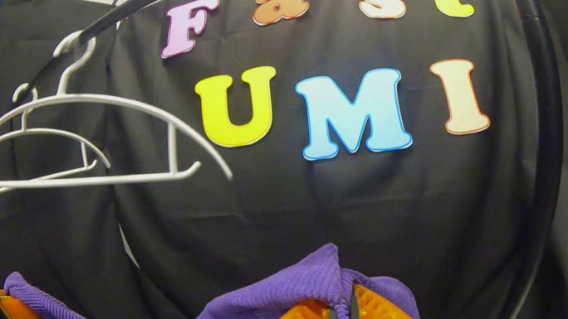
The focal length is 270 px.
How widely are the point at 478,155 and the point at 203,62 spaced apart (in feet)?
3.674

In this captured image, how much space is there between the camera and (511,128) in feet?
2.162

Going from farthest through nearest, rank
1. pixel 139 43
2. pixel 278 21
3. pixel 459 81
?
pixel 139 43
pixel 278 21
pixel 459 81

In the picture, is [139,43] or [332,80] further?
[139,43]

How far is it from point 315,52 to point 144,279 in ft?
4.299

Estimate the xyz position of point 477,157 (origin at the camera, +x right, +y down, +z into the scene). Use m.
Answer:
(0.649, -0.012, 0.724)

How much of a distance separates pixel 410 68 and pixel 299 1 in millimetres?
552

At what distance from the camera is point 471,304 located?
0.777 meters

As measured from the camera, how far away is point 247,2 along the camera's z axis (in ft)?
3.152

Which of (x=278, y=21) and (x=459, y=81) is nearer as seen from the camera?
(x=459, y=81)

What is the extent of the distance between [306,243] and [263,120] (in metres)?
0.510

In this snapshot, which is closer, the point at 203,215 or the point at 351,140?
the point at 351,140

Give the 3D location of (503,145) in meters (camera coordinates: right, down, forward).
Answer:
(0.742, -0.060, 0.680)

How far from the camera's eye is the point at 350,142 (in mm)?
844

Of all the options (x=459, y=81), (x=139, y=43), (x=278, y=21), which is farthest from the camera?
(x=139, y=43)

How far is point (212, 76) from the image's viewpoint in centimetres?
99.0

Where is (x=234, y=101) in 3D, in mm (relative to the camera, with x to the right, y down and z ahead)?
(-192, -244, 969)

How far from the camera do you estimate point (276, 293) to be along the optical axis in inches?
4.81

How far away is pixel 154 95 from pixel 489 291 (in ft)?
5.646

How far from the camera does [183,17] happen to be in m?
1.021

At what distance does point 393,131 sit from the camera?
804 millimetres

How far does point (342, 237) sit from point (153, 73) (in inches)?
43.40

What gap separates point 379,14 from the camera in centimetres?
82.2
